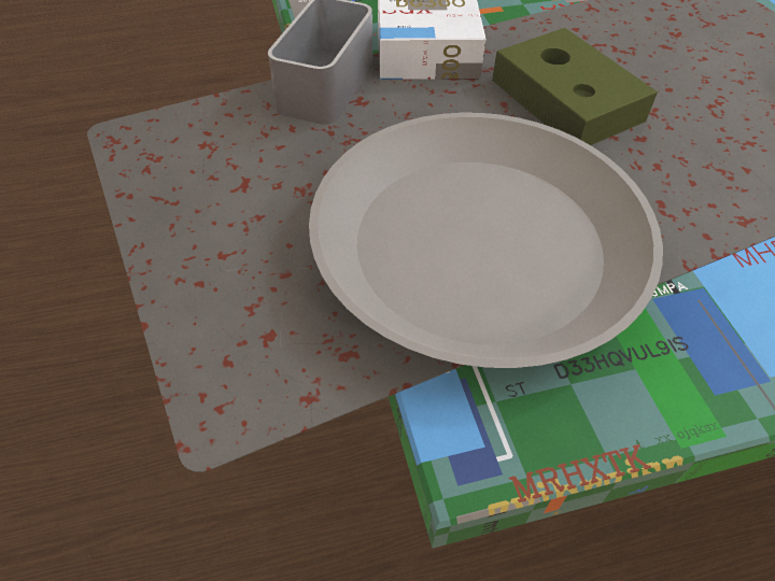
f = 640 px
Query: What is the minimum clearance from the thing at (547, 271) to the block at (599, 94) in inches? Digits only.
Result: 0.7
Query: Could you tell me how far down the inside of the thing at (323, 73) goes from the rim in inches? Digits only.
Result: 1.5
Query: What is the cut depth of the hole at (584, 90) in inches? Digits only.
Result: 0.2
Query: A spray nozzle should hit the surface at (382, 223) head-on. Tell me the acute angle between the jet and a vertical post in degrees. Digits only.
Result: 0
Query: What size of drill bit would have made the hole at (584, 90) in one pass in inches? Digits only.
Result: 0.6
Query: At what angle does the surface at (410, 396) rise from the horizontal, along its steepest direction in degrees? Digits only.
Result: 0
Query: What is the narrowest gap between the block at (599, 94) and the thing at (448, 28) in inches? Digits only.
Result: 0.3
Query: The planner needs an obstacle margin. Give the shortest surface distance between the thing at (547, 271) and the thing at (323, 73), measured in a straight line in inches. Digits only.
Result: 1.9
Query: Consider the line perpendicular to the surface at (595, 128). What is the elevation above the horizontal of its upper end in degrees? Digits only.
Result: 0
